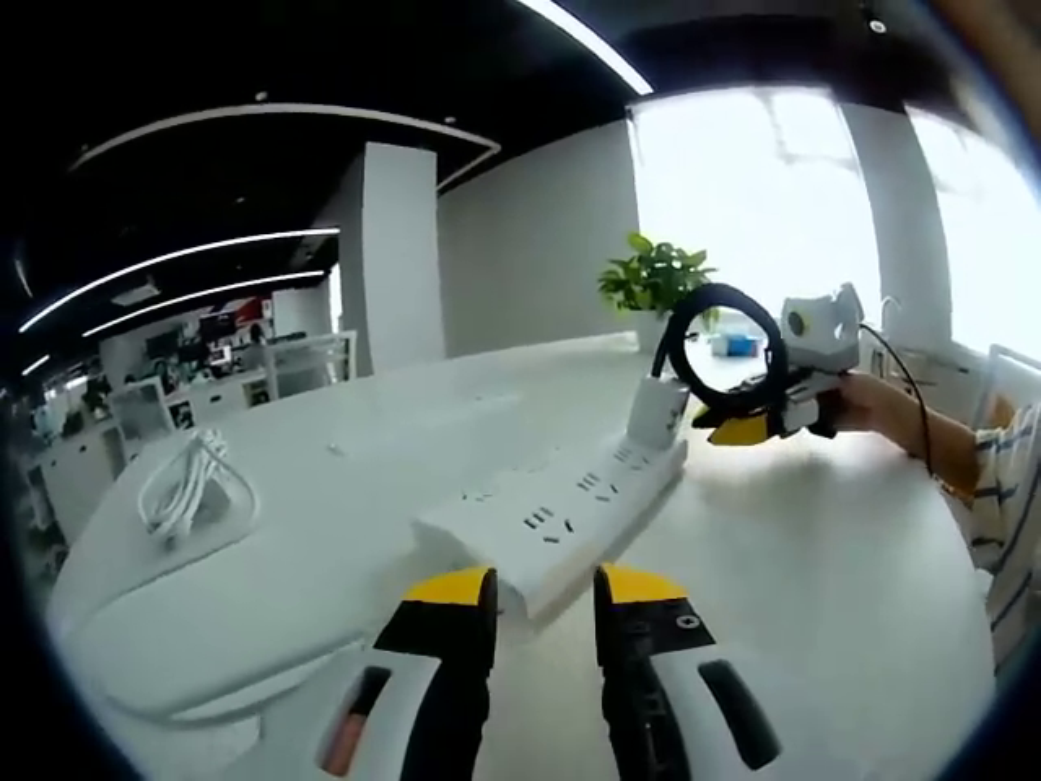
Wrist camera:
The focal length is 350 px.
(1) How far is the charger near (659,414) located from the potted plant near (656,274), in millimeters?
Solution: 781 millimeters.
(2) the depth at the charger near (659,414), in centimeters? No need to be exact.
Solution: 23 centimeters.
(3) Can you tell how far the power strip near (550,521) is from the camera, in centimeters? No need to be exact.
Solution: 17 centimeters.
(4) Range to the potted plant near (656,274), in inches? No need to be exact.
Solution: 34 inches.
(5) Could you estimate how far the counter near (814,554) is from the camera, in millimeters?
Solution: 141 millimeters.
